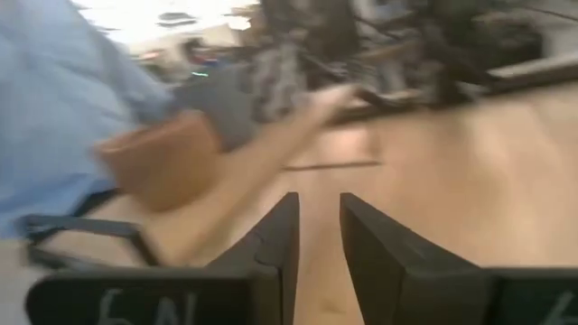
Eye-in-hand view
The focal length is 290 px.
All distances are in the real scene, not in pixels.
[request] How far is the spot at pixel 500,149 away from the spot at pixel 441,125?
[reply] 16.8 centimetres
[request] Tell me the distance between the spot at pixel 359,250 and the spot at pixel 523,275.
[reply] 5.0 centimetres
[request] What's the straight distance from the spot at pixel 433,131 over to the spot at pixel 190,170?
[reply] 51.6 centimetres
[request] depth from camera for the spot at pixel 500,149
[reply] 45.1 centimetres
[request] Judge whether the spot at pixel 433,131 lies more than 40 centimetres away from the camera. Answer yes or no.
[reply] Yes
